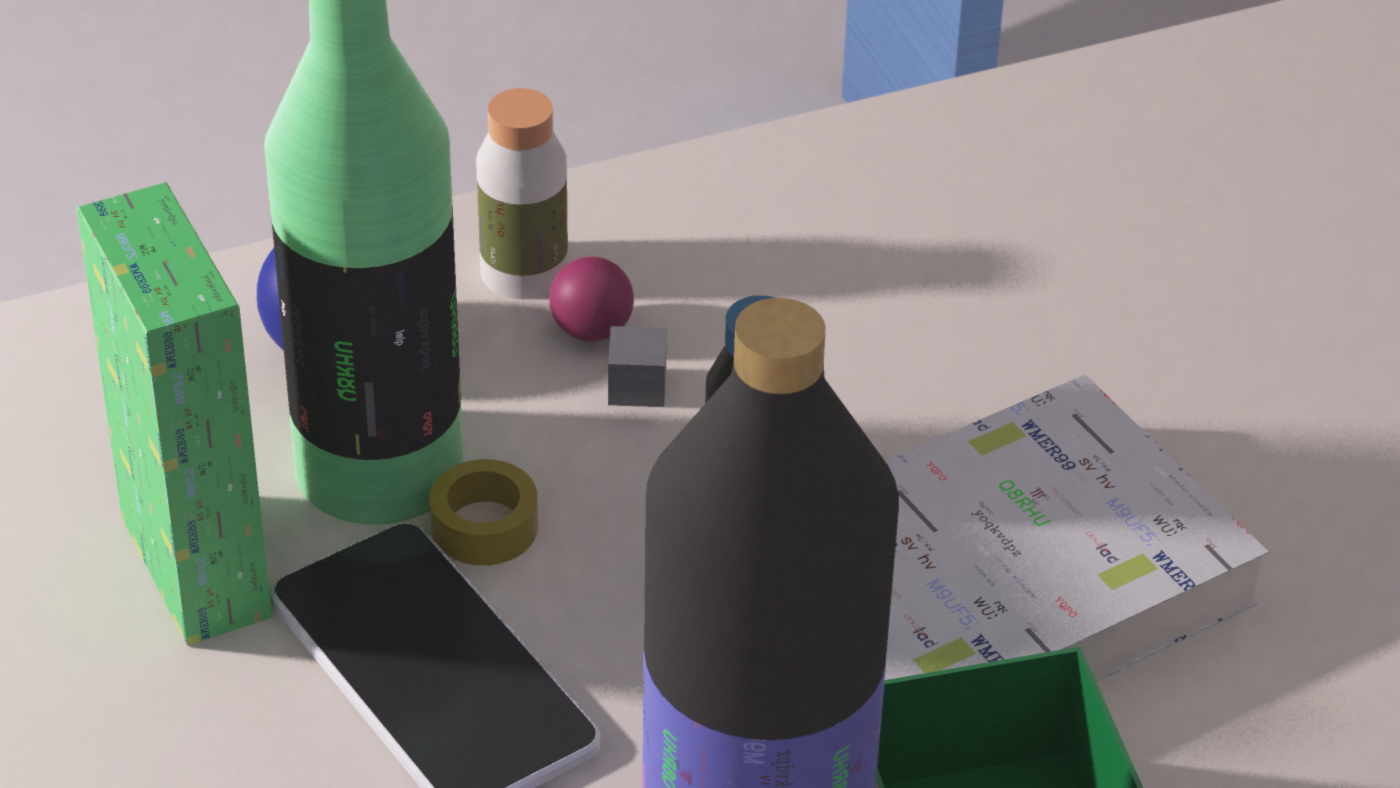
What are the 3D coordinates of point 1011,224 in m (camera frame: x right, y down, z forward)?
(0.153, -0.083, 1.597)

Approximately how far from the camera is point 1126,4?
319.2cm

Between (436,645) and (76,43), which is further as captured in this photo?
(76,43)

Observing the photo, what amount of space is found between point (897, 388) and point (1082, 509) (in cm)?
13.7

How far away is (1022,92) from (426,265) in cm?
44.1

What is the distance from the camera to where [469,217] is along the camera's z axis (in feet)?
5.226

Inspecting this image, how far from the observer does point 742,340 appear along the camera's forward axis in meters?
1.065

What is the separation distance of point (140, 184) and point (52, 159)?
9.2 cm

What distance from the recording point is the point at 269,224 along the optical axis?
292.2 cm

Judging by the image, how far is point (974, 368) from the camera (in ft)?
4.984

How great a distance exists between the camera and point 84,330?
152.7 cm

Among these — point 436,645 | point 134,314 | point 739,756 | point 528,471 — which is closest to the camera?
point 739,756

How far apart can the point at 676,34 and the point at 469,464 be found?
1.748 meters

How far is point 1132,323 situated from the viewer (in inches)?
60.81

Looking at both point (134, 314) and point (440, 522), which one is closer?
point (134, 314)

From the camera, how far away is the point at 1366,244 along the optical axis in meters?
1.591

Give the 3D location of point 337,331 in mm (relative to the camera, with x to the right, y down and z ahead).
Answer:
(-152, -26, 1360)

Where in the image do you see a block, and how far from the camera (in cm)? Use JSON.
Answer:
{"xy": [637, 366], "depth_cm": 147.9}
